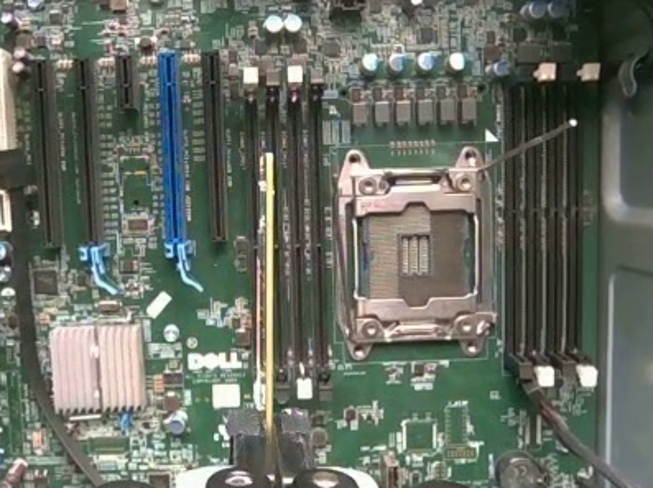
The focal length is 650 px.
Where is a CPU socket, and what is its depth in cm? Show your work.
Location: (415, 235)
Endpoints: (413, 170), (417, 341)
Size in the image = √((417 - 413)² + (341 - 170)²) = 171 px
Real size ≈ 8.3 cm
Distance = focal length × real size / size in the image = 650 × 8.3 / 171 = 31.5 cm
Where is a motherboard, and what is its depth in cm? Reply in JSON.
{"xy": [400, 301], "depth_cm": 31.5}
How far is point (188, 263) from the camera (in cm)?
31.1
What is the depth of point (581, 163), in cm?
31.1
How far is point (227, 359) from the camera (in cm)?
32.3
